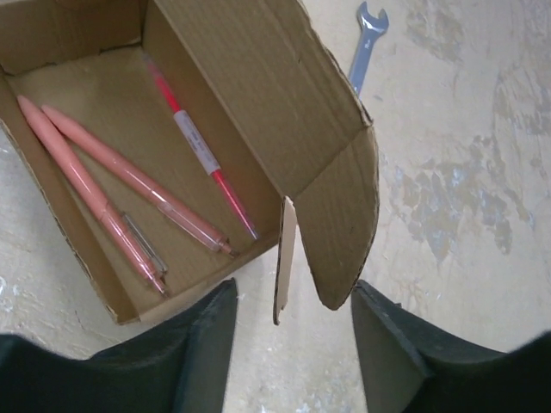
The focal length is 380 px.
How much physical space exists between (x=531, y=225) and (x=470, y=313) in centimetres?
13.7

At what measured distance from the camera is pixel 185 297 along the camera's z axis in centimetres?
20.6

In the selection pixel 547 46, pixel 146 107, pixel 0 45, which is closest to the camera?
pixel 0 45

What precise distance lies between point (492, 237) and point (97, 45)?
365mm

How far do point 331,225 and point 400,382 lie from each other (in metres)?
0.041

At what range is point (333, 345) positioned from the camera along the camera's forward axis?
0.261 m

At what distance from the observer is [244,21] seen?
108mm

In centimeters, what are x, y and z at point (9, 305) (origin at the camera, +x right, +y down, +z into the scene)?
(-14.3, 5.3, 20.8)

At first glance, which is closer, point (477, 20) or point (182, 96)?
point (182, 96)

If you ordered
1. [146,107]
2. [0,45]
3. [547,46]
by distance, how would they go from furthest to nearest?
[547,46], [146,107], [0,45]

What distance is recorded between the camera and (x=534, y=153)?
407 mm

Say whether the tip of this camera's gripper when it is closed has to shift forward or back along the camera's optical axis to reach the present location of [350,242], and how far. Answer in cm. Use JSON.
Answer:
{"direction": "back", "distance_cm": 5.6}

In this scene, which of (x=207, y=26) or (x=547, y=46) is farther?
(x=547, y=46)

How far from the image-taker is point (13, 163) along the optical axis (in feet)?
0.752

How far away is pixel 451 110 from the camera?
378 millimetres

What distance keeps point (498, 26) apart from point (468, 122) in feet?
0.585

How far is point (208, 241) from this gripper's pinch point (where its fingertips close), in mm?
103

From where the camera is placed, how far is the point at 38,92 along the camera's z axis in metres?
0.242

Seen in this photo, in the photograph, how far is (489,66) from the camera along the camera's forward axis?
0.424 m

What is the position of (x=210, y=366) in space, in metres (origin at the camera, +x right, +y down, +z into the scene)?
(-0.017, 0.042, 0.100)

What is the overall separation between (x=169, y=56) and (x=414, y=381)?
239 mm

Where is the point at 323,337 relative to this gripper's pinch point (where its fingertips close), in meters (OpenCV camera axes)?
(0.026, 0.064, 0.113)

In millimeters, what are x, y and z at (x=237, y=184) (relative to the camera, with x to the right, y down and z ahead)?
(-24, -14, 244)

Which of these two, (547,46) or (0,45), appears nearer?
(0,45)

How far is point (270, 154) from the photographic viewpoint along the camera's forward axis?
11.9 centimetres

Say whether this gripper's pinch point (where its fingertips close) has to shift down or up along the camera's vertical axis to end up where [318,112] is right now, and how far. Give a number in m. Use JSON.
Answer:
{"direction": "up", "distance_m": 0.052}

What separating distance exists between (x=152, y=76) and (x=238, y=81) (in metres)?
0.172
